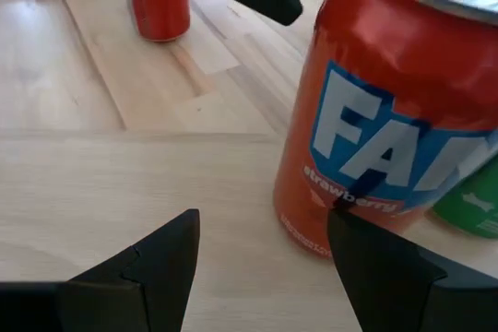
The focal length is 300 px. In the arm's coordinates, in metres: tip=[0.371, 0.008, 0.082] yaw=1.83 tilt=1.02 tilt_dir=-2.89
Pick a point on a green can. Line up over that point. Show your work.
Green can: pixel (488, 207)
Where the gripper would land: (259, 266)
Offset right in the picture ≈ 0.105 m
Offset up in the picture ≈ 0.019 m
Picture right, in the arm's axes = (cos(yaw), sin(yaw)) = (cos(1.83), sin(1.83)) = (-0.256, 0.967)
Picture up, in the arm's axes = (-sin(yaw), cos(yaw)) = (-0.967, -0.256)
Move = offset right × picture right + offset up × picture up = 0.105 × (-0.256, 0.967) + 0.019 × (-0.967, -0.256) = (-0.045, 0.097) m
New position = tip + move = (0.371, 0.008) + (-0.045, 0.097) = (0.326, 0.105) m
Distance to move = √((-0.045)² + 0.097²) = 0.107 m
Lined up already (within 0.02 m)? 0.107 ≥ 0.02, so no
